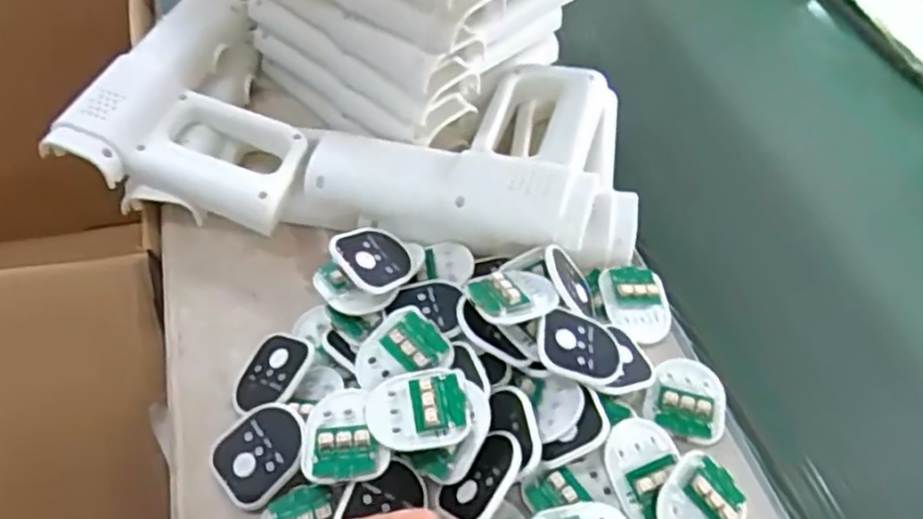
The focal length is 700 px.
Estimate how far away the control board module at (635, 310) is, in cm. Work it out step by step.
Edge pixels: (639, 266), (639, 344)
True size ≈ 5.5 cm
Size in pixels = 344 - 266 = 78 px
Distance from the camera = focal length · true size / size in pixels = 700 · 5.5 / 78 = 49.4 cm
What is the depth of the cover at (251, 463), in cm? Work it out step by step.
Edge pixels: (225, 492), (301, 416)
True size ≈ 6.3 cm
Size in pixels = √((301 - 225)² + (492 - 416)²) = 107 px
Distance from the camera = focal length · true size / size in pixels = 700 · 6.3 / 107 = 41.2 cm
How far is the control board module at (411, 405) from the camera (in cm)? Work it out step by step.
Edge pixels: (364, 410), (471, 410)
True size ≈ 6.1 cm
Size in pixels = 471 - 364 = 107 px
Distance from the camera = focal length · true size / size in pixels = 700 · 6.1 / 107 = 39.9 cm
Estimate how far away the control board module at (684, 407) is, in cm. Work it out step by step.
Edge pixels: (684, 358), (684, 440)
True size ≈ 5.3 cm
Size in pixels = 440 - 358 = 82 px
Distance from the camera = focal length · true size / size in pixels = 700 · 5.3 / 82 = 45.2 cm
